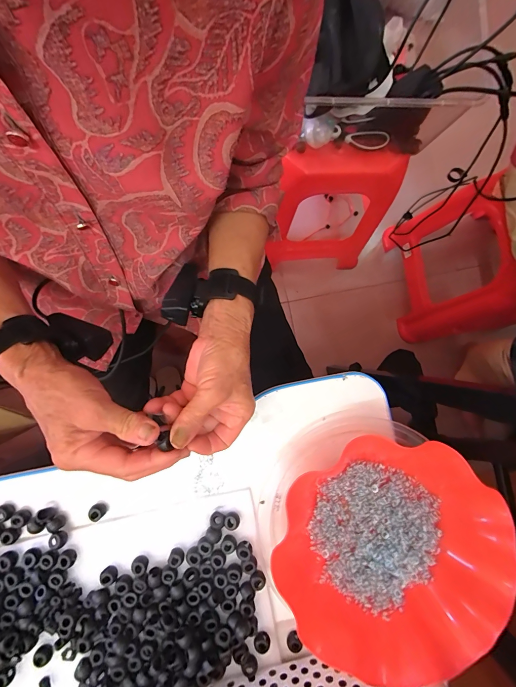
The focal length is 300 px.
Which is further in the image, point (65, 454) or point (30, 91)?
point (65, 454)

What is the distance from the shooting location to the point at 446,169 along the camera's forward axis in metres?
0.895

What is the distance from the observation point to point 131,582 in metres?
0.330

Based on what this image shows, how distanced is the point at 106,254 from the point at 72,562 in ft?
1.092

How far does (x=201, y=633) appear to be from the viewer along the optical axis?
0.325 meters

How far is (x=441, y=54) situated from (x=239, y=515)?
83.7 cm

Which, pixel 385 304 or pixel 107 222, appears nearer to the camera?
pixel 107 222

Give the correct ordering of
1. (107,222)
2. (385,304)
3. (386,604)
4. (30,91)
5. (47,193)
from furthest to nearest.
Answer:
(385,304)
(386,604)
(107,222)
(47,193)
(30,91)

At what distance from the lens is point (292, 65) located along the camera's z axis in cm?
22.5

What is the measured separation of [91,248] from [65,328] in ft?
0.280

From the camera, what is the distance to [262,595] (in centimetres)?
34.1

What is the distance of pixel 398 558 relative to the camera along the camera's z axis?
33.1 cm

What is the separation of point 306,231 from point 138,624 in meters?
1.069

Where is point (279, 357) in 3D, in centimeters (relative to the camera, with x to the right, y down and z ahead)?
(4.1, 2.6, 57.5)

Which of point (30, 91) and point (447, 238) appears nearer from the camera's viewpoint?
point (30, 91)

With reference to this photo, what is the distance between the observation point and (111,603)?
0.327m

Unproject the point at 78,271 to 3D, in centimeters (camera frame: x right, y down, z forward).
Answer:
(-18.3, -7.4, 30.7)

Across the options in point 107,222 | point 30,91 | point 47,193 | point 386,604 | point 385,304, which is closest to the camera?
point 30,91

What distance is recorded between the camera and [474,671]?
42.6 centimetres

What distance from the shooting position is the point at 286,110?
265 millimetres

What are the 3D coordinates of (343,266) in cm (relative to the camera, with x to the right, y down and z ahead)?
(29.2, -26.6, 102.5)

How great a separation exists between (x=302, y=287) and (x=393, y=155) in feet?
1.647

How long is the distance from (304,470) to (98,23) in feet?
1.283
